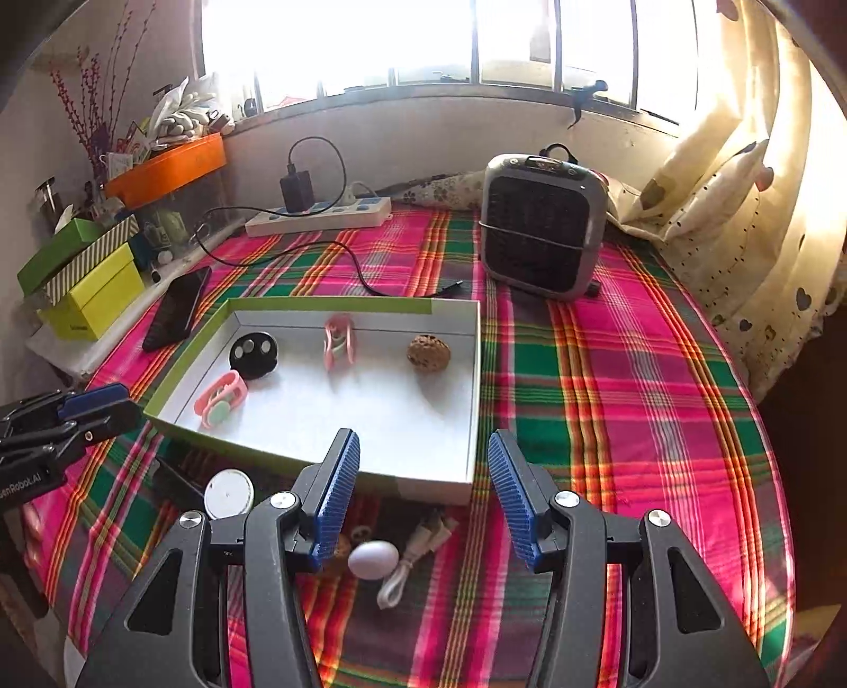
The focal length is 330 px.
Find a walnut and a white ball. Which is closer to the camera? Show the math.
Walnut: at (427, 352), depth ≈ 22.8 cm
White ball: at (371, 560), depth ≈ 13.2 cm
Comparison: 13.2 < 22.8
Closer: white ball
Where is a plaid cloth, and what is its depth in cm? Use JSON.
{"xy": [619, 390], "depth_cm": 21.8}
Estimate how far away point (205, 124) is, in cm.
38.6
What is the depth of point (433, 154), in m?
0.479
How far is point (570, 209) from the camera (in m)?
0.231
